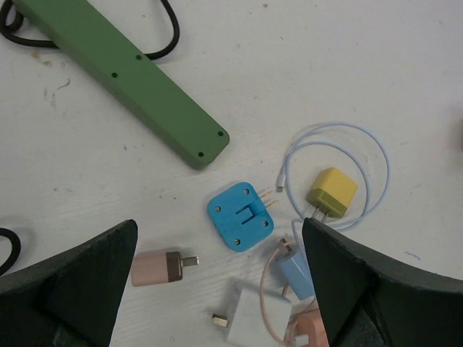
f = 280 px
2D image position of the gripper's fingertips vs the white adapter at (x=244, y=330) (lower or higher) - higher
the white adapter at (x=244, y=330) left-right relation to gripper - right
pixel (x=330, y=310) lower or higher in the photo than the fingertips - lower
